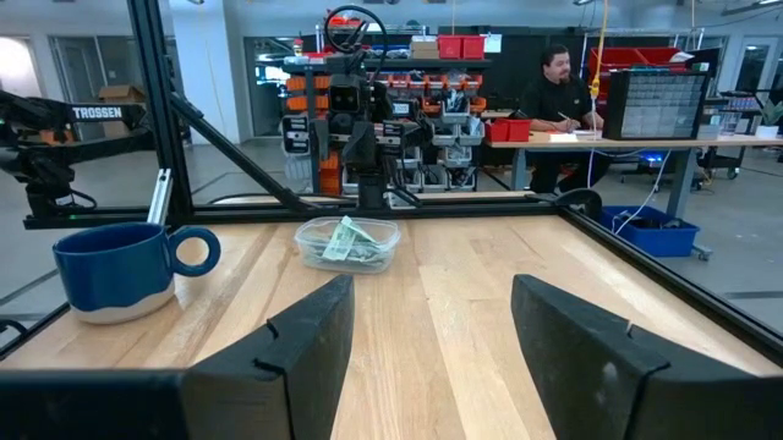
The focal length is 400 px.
(1) fingertips to the cup near (118, 262), forward component along the gripper's pointing direction only? Tell me briefly.
Solution: Roughly 27.4 centimeters.
(2) Where does the cup near (118, 262) sit laterally compared with the fingertips? Tell me briefly.
Solution: Close to 29.9 centimeters to the left.
